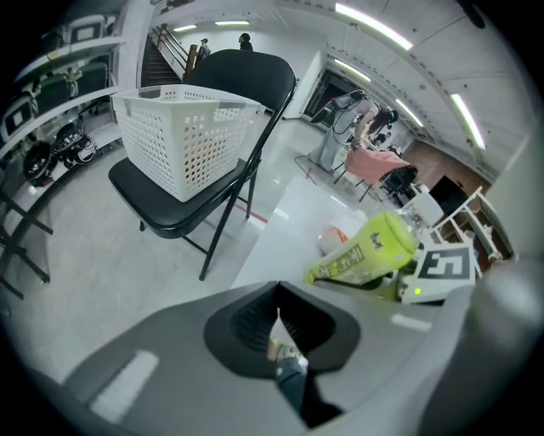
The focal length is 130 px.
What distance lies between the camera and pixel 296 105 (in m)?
3.293

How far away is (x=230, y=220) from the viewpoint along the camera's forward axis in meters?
0.754

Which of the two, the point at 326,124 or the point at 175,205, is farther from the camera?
the point at 326,124

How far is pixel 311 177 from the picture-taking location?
1515mm

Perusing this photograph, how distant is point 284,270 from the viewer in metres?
0.239

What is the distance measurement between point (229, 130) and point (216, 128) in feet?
0.148

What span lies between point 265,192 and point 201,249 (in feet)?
2.303

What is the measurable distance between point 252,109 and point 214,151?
13.4cm

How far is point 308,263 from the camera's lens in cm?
27.0

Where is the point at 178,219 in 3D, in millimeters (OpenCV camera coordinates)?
(-213, 3, 237)

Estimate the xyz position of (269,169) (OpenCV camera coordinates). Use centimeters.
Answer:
(-6.6, -50.4, 127.3)

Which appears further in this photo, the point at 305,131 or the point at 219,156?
the point at 305,131

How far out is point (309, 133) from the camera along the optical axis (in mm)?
3309

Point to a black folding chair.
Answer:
[247, 81]

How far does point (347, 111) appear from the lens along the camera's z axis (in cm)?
115.7

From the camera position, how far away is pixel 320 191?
475 mm

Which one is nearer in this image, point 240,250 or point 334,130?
point 240,250

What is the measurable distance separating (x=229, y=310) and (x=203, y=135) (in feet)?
0.840
